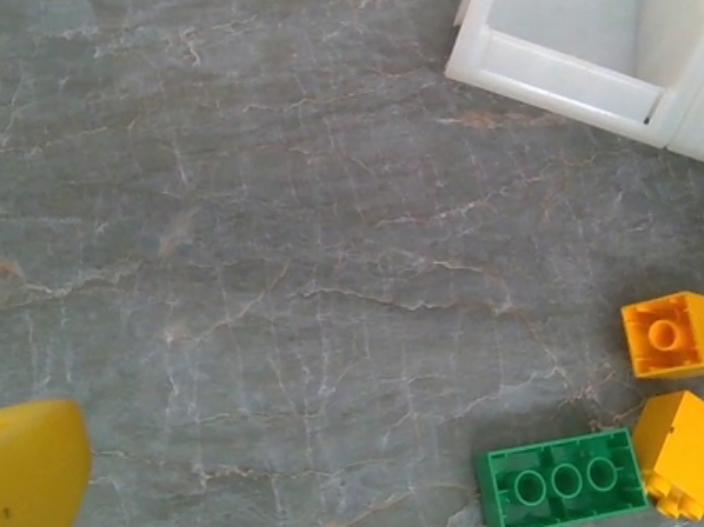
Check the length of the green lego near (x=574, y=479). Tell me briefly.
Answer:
A ruler laid along the green lego near (x=574, y=479) would read about 6.7 cm.
